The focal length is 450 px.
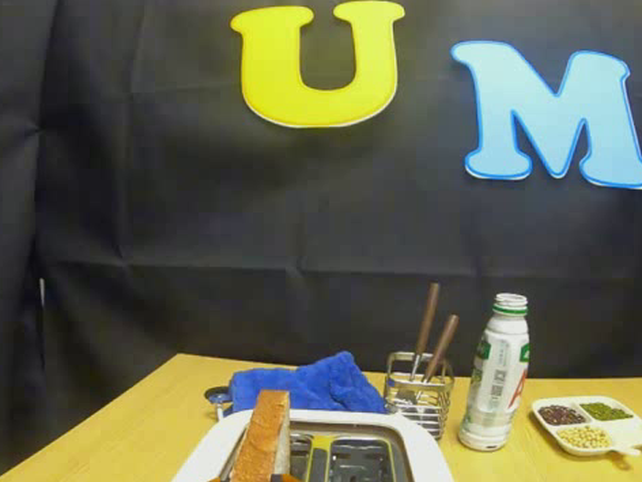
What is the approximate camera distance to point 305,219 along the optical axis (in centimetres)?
75.1

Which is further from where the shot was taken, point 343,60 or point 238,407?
point 343,60

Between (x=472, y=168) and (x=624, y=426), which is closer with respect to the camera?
(x=624, y=426)

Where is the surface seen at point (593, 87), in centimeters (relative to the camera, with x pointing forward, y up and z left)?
(66.7, 34.5, -51.2)

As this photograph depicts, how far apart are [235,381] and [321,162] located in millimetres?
439

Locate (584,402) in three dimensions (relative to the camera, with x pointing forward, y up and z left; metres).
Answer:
(0.543, -0.251, -0.407)

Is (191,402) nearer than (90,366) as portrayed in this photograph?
Yes

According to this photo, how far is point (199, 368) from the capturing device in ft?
2.304

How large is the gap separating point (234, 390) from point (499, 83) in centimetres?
70.6

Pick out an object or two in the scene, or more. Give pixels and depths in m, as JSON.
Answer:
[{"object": "white bottle", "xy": [497, 371], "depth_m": 0.446}, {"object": "blue cloth", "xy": [310, 384], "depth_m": 0.505}]

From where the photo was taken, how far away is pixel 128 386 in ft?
2.633

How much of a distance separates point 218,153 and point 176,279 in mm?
276

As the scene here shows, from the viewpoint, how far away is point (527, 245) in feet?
2.292

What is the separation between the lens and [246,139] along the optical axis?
0.764 m

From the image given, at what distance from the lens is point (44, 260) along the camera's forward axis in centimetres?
82.9

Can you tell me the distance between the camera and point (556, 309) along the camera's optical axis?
69.2cm

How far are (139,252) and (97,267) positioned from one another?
10.8 cm

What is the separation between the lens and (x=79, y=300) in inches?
32.21
